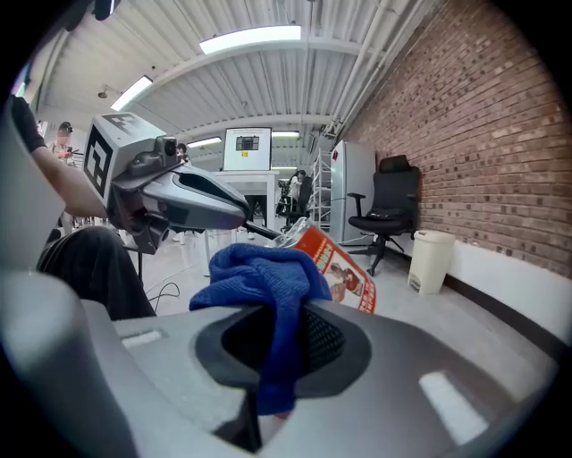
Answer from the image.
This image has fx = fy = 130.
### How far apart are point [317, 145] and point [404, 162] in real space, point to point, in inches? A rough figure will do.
130 in.

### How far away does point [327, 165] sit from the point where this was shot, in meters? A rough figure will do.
2.93 m.

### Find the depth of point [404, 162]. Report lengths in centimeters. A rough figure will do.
103 cm.

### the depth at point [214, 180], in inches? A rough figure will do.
6 in.

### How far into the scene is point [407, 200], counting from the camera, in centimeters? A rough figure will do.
103 cm.

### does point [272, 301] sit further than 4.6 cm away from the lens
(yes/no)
Yes.

